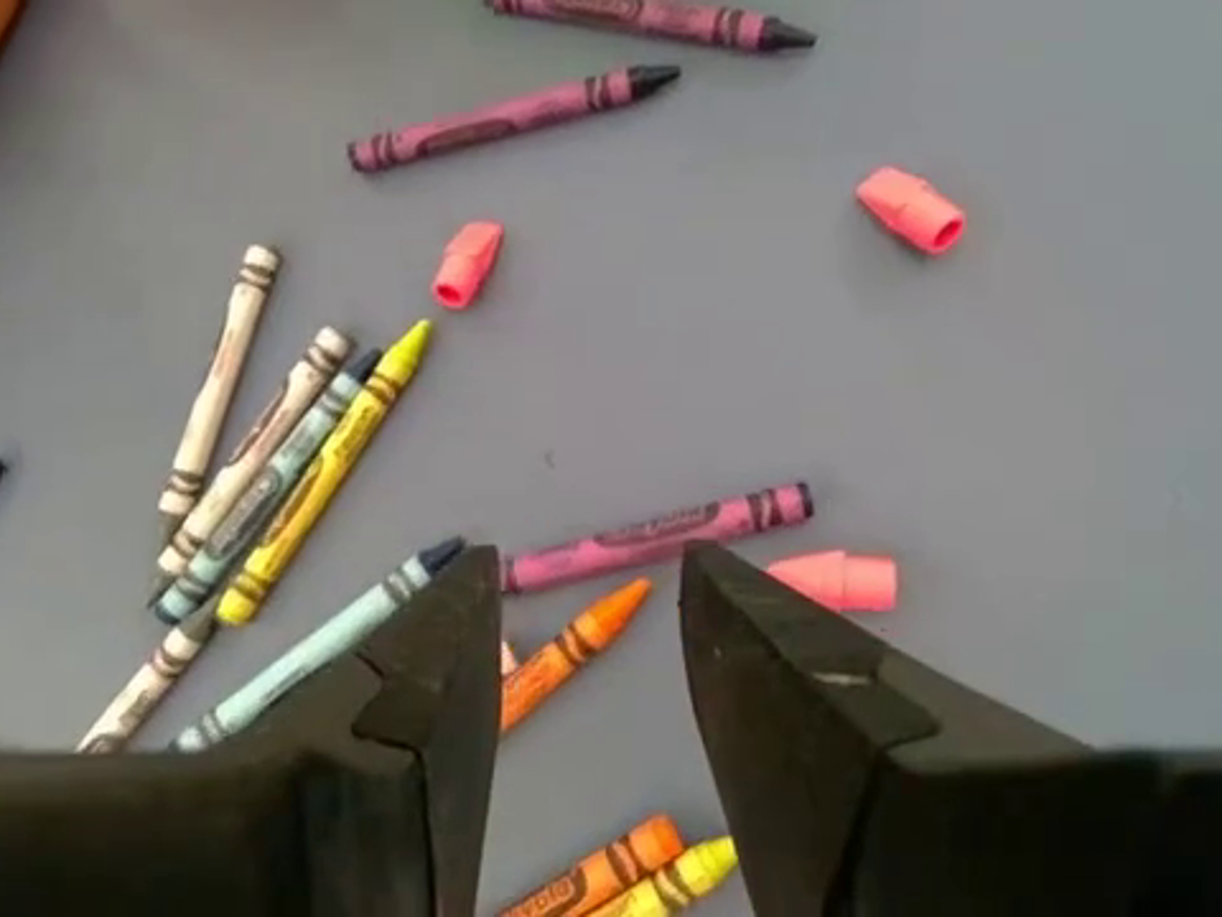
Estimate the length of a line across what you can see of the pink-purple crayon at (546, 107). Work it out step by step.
Actual size ~ 9.0 cm
Edge pixels: (352, 160), (677, 72)
Apparent size = sqrt((677 - 352)**2 + (160 - 72)**2) = 337 px
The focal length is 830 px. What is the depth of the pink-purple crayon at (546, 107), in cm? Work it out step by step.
Distance = focal length * actual size / apparent size = 830 * 9.0 / 337 = 22.2 cm
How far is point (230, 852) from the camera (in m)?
0.035
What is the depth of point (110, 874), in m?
0.036
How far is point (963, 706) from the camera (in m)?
0.064
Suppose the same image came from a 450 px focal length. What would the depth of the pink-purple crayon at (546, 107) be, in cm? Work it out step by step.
Distance = focal length * actual size / apparent size = 450 * 9.0 / 337 = 12.0 cm
